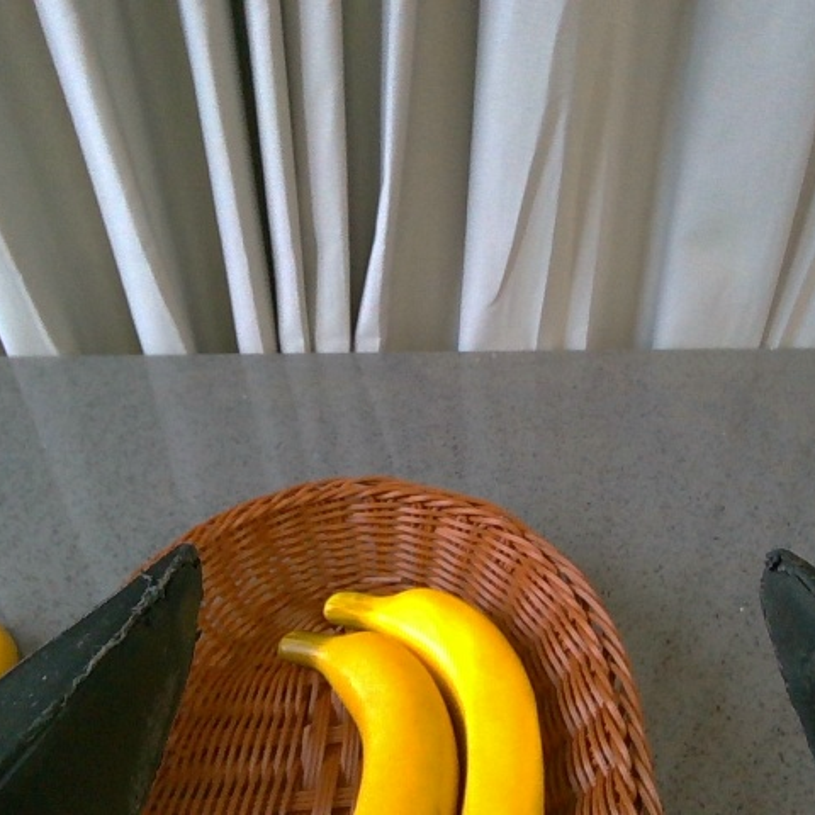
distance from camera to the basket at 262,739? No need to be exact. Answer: 32 cm
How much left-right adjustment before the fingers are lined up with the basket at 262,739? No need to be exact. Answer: left 9 cm
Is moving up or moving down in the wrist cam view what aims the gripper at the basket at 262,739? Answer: down
